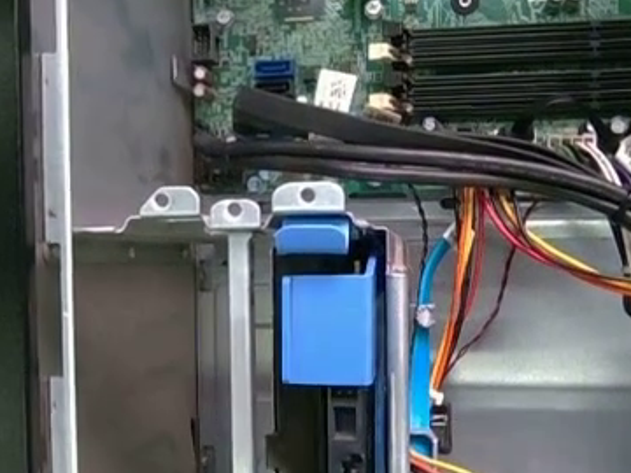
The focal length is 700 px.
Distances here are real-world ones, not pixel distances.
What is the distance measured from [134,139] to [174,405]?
11.2 centimetres

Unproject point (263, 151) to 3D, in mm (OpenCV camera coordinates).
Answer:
(-18, -30, 250)

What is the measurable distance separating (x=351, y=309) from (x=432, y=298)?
8.7 cm

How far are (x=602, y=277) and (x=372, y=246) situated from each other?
87 mm

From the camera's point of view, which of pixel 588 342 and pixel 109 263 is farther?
pixel 588 342

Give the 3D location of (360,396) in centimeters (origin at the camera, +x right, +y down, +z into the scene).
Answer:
(1.1, 3.9, 16.5)

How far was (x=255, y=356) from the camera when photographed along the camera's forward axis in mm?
173

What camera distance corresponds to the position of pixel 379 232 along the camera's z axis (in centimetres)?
17.5

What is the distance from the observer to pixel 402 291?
0.172m

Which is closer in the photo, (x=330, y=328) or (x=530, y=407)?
(x=330, y=328)

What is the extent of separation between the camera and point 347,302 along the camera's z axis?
16.3 centimetres

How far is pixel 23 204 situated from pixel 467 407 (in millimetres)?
219

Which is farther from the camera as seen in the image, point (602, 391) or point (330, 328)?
point (602, 391)

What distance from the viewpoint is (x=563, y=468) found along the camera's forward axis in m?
0.300

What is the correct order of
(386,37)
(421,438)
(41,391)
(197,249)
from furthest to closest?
(197,249)
(386,37)
(421,438)
(41,391)

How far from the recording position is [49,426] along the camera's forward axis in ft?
0.534

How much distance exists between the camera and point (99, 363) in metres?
0.224

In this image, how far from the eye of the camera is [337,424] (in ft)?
0.550

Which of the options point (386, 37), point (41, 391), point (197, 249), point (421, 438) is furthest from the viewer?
point (197, 249)

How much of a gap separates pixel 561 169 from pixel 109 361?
0.165m

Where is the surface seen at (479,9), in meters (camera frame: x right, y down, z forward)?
(0.069, -0.096, 0.297)

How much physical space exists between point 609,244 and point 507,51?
0.311 ft

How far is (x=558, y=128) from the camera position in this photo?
0.926 feet
